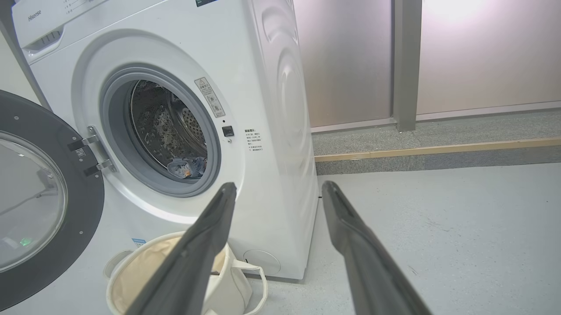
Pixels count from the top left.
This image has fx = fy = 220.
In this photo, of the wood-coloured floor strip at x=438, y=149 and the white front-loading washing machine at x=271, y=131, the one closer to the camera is the white front-loading washing machine.
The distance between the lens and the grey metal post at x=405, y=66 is 1089 mm.
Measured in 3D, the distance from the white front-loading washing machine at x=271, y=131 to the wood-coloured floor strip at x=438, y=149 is 928 mm.
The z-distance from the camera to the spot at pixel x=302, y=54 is 1269 mm.
